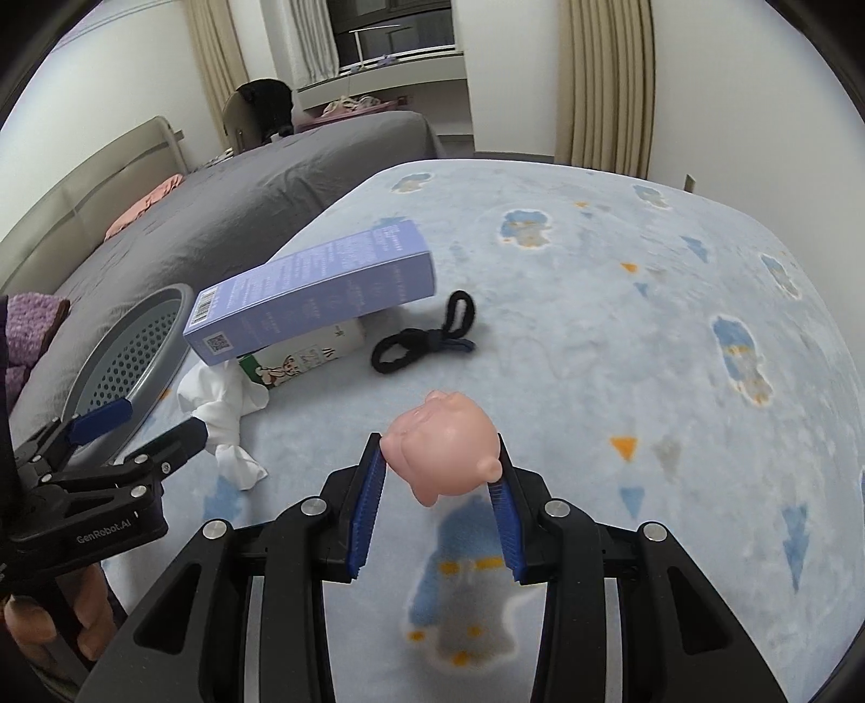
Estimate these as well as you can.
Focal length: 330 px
Operator: Width of the pink pig toy please. Round it.
Robot: 3 cm
Operator: Which one is closer to the lens, the long purple box or the pink pig toy, in this image?
Robot: The pink pig toy
